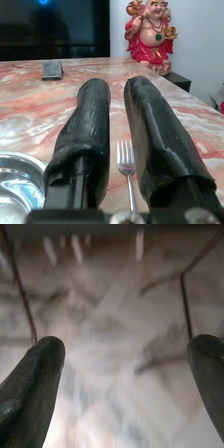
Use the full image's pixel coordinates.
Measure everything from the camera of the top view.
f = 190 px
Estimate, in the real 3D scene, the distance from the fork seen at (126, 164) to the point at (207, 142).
~15.1 centimetres.
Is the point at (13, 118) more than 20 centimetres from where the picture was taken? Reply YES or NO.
YES.
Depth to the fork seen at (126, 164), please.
~25.2 centimetres.
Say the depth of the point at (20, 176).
~19.0 centimetres.
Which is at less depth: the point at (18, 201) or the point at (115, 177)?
The point at (18, 201).
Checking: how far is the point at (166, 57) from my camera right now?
~122.2 centimetres.
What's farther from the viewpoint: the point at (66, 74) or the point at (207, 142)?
The point at (66, 74).
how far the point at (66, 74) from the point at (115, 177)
~49.5 centimetres.
